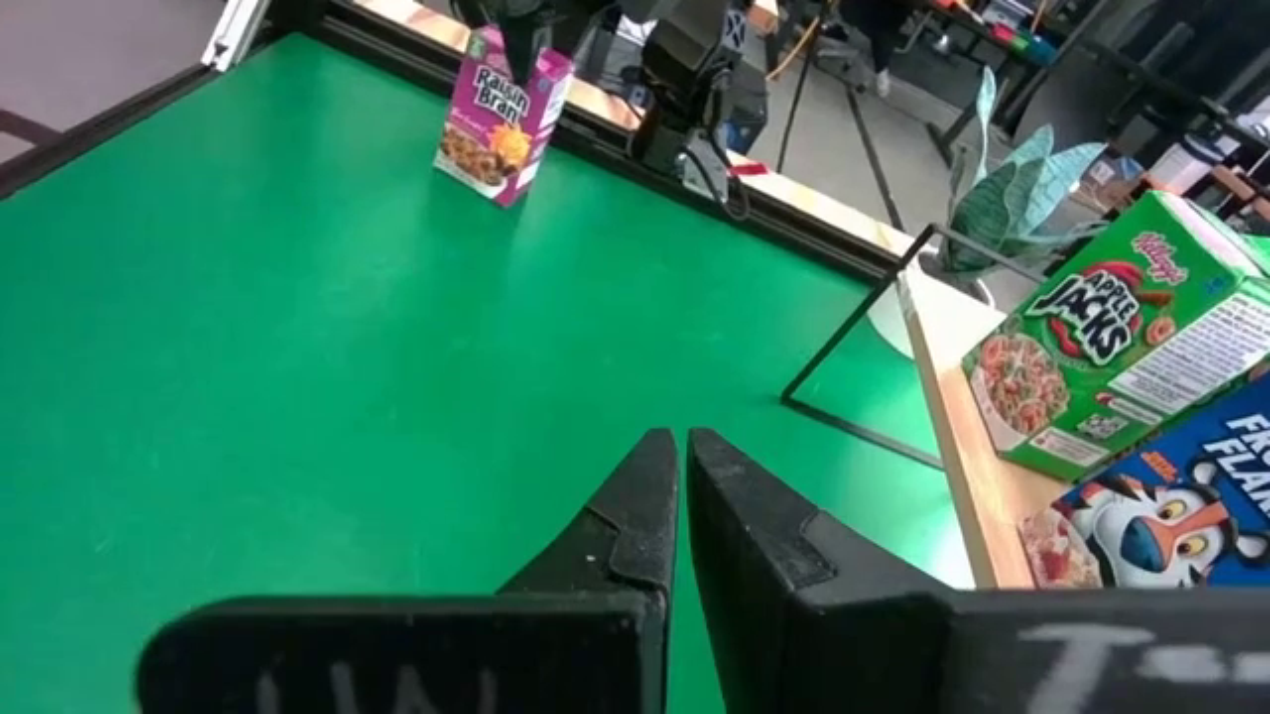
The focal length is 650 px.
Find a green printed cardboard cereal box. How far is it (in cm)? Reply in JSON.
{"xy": [1140, 330], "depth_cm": 26.7}
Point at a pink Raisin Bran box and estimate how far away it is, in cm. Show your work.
Pixel: (501, 119)
Edges: (451, 101), (548, 134)
Apparent span = sqrt((548 - 451)**2 + (134 - 101)**2) = 102 px
Physical span ~ 8.0 cm
Depth = focal length * physical span / apparent span = 650 * 8.0 / 102 = 51.0 cm
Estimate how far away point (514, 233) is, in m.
0.528
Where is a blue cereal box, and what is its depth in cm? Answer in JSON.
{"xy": [1161, 524], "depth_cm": 22.6}
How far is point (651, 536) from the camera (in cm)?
6.9
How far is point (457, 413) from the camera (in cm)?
38.6
